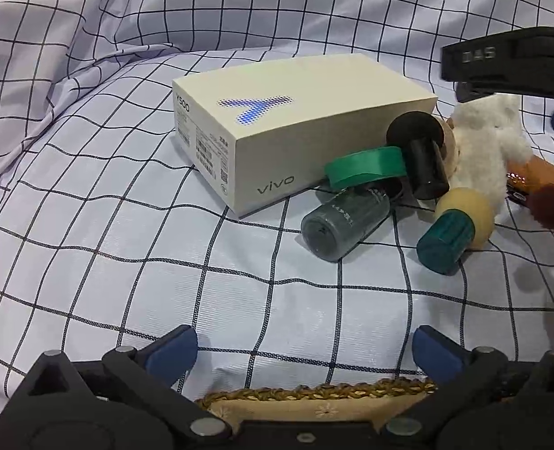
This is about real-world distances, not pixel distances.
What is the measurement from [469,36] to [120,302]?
1.501ft

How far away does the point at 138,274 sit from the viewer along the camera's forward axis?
0.529 ft

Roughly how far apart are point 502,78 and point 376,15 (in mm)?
304

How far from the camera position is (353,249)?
17.8 centimetres

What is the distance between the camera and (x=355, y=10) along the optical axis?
1.149 feet

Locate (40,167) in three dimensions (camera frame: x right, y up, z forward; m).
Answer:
(-0.188, 0.049, 0.212)

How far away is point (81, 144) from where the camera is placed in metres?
0.232

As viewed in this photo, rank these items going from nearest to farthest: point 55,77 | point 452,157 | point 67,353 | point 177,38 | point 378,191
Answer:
point 67,353
point 378,191
point 452,157
point 55,77
point 177,38

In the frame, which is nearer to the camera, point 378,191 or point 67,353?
point 67,353

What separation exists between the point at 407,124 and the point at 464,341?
0.132 meters

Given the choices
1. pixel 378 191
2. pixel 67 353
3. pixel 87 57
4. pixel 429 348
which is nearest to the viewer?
pixel 429 348

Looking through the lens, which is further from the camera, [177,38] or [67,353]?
[177,38]

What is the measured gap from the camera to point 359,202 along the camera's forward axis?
0.173m

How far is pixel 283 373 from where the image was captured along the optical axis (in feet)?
0.433

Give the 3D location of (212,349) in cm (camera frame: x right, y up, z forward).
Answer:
(-2.9, -5.3, 13.6)

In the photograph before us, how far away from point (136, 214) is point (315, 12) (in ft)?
1.114

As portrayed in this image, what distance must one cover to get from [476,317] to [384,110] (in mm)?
140

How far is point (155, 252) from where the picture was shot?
0.556 ft

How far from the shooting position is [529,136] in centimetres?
31.9

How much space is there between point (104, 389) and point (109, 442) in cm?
3.8

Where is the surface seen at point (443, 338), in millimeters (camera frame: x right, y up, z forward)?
(60, -41, 105)

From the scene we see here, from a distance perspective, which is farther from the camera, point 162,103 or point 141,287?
point 162,103

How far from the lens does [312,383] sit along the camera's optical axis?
0.131m
